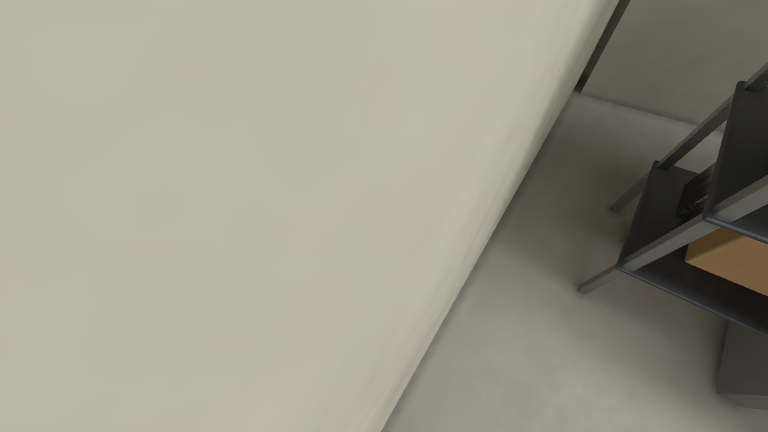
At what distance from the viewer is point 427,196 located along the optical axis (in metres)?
0.20

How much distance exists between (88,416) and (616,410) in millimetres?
1559

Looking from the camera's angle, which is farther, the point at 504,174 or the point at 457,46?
the point at 504,174

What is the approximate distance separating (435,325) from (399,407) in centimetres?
48.3

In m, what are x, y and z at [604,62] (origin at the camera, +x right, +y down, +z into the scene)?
(1.277, -0.889, 1.647)

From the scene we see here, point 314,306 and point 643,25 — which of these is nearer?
point 314,306

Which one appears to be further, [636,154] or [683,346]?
[636,154]

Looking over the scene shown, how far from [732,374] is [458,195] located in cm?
153.7

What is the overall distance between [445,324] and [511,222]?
2.093 feet

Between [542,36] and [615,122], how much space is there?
194.2cm

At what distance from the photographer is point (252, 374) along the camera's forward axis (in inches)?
4.31

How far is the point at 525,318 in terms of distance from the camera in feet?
4.19

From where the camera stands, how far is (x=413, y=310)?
0.39 metres

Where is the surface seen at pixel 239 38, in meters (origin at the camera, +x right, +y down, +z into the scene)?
(-0.026, -0.032, 0.052)

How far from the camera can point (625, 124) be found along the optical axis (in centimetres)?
170.0

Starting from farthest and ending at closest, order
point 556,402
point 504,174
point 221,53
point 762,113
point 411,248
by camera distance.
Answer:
point 556,402, point 762,113, point 504,174, point 411,248, point 221,53

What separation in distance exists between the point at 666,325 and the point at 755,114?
854 mm

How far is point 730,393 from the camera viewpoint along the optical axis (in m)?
1.01

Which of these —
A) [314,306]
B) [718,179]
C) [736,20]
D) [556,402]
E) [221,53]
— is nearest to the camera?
[221,53]

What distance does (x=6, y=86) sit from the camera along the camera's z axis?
0.03m

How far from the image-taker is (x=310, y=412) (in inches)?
7.79

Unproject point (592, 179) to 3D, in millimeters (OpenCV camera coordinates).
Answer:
(1142, -200, 1558)

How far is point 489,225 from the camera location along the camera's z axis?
37.80 inches
